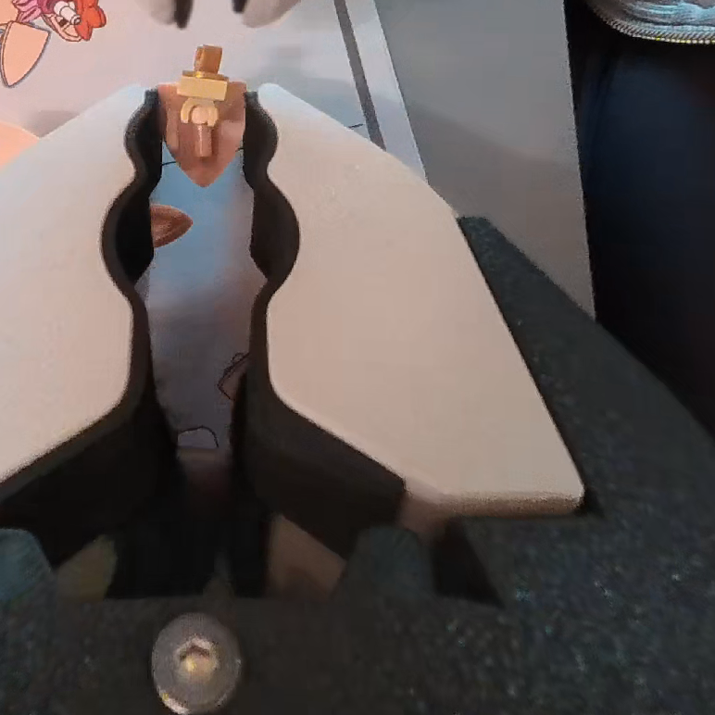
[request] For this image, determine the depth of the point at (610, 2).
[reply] 24.3 centimeters
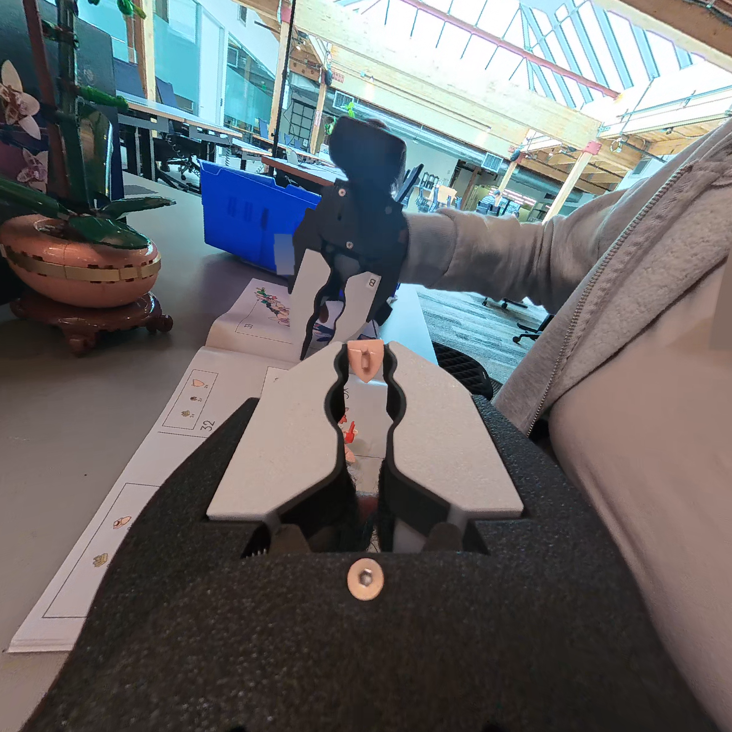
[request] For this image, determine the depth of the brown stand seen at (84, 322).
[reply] 20.7 centimeters
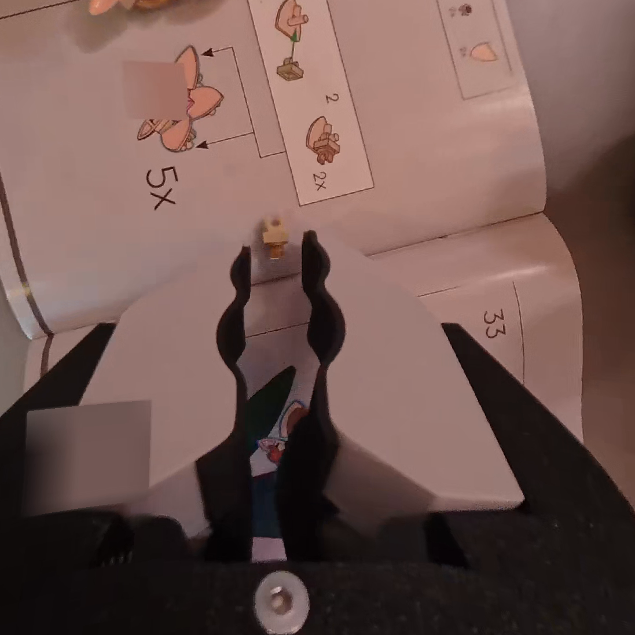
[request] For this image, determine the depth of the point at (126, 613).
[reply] 5.0 centimeters
